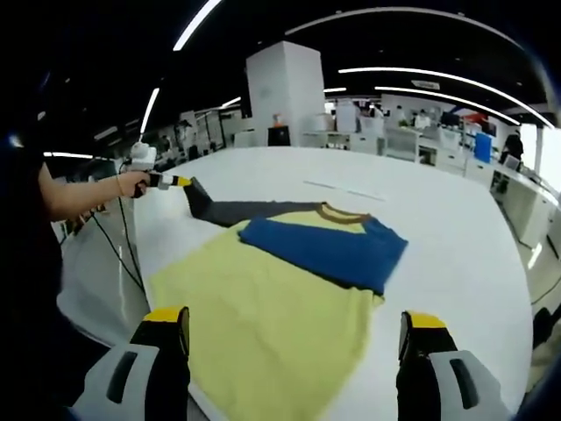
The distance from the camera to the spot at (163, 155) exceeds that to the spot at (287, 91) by 1.73 meters.
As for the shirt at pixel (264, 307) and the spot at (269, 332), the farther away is the shirt at pixel (264, 307).
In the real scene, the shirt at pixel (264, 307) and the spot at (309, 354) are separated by 0.09 meters, point to point.
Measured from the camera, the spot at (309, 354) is 0.17 meters away.
